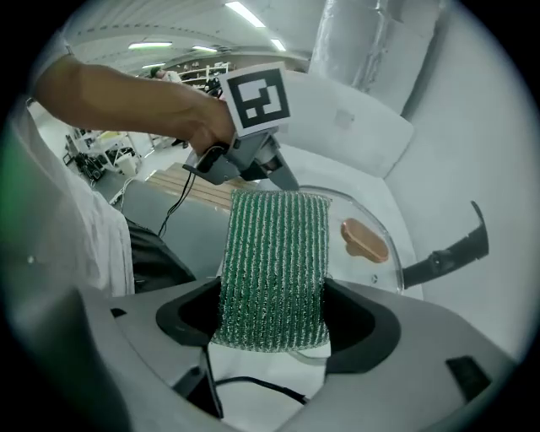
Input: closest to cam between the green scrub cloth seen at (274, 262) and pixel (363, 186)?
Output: green scrub cloth seen at (274, 262)
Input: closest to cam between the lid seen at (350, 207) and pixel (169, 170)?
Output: lid seen at (350, 207)
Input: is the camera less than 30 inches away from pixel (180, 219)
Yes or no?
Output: No.
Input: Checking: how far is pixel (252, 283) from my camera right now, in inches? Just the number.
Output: 2.8
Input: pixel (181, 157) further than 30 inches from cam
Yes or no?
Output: Yes.
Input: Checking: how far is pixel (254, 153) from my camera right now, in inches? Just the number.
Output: 5.3
